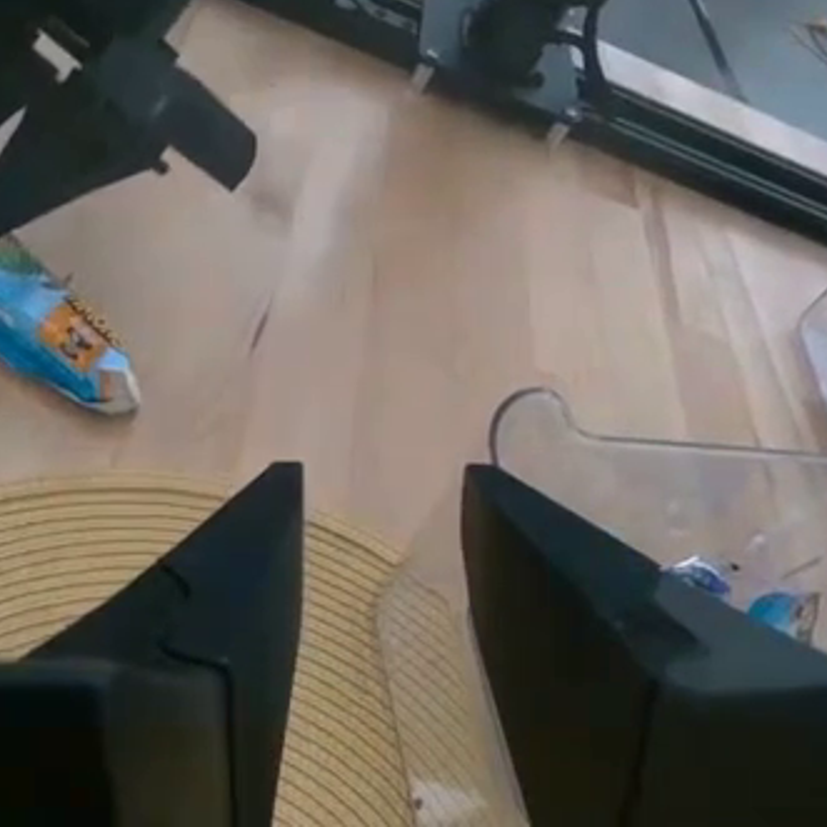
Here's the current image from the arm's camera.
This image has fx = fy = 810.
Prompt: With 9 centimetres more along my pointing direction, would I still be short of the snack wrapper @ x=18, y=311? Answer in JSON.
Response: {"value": true}

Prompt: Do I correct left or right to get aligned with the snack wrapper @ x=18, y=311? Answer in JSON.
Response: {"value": "left"}

